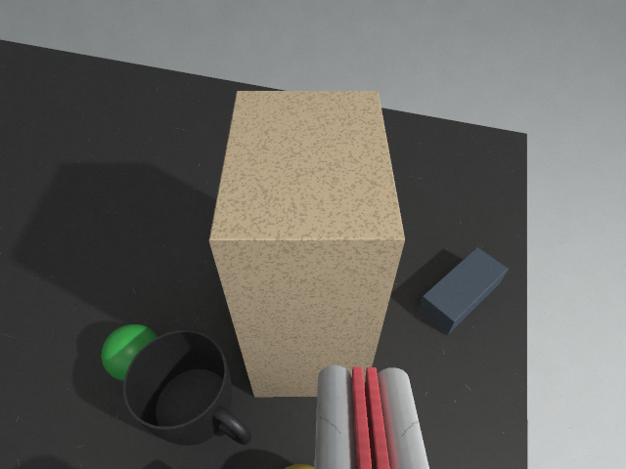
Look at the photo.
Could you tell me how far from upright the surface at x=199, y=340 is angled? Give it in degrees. 1 degree
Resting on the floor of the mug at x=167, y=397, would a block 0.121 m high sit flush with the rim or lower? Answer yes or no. no
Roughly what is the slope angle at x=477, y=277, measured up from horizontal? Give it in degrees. 0 degrees
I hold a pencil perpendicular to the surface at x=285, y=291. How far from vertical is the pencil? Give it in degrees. 90 degrees
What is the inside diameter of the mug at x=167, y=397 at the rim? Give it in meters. 0.081 m
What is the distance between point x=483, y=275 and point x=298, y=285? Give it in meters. 0.287 m
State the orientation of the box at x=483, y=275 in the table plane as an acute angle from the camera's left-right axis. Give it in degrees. 42 degrees
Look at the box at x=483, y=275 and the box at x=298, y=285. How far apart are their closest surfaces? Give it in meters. 0.067 m
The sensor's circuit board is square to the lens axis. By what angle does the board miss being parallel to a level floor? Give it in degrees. 40 degrees
